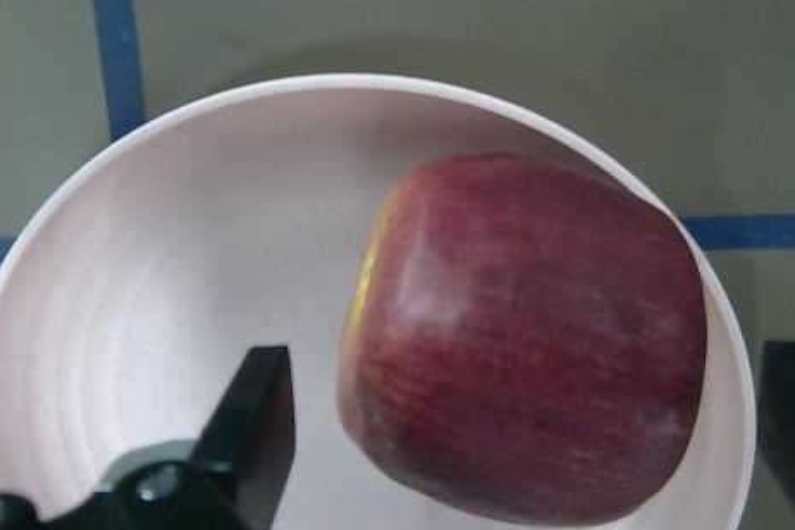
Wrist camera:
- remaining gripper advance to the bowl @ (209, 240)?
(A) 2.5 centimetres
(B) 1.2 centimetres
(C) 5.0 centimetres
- C
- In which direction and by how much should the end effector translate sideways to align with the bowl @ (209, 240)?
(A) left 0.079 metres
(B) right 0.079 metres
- A
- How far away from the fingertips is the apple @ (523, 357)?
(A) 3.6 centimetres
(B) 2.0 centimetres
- B
